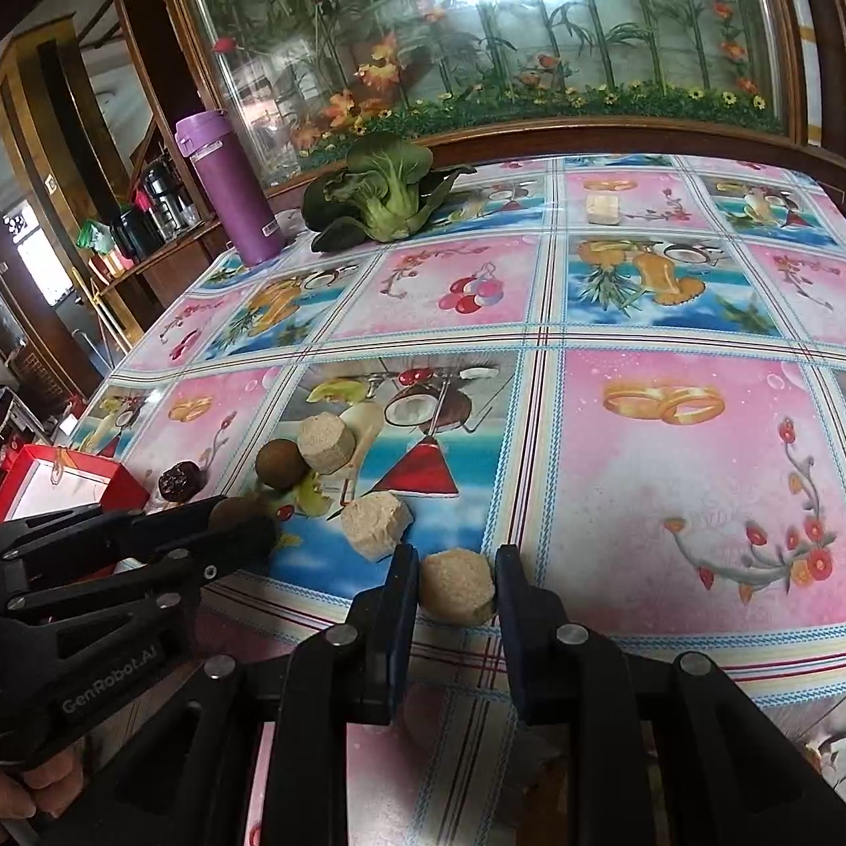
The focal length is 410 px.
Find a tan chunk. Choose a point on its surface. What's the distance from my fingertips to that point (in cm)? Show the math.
Where the fingertips would meet: pixel (459, 563), depth: about 12.9 cm
Tan chunk: pixel (378, 518), depth: about 13.5 cm
Ahead = object depth - fingertip depth = 13.5 - 12.9 = 0.6 cm
Right of the fingertips: about -2.7 cm
Down from the fingertips: about -1.4 cm
Total distance = sqrt(ahead^2 + right^2 + down^2) = sqrt(0.6^2 + (-2.7)^2 + (-1.4)^2) = 3.1 cm
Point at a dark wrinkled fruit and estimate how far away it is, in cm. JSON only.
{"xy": [178, 482], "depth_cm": 18.0}
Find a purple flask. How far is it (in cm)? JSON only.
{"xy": [207, 139], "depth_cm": 29.0}
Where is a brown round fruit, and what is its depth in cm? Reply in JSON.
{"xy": [281, 467], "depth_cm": 16.4}
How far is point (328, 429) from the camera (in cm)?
17.2
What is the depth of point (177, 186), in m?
1.16
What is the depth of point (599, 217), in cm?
26.8
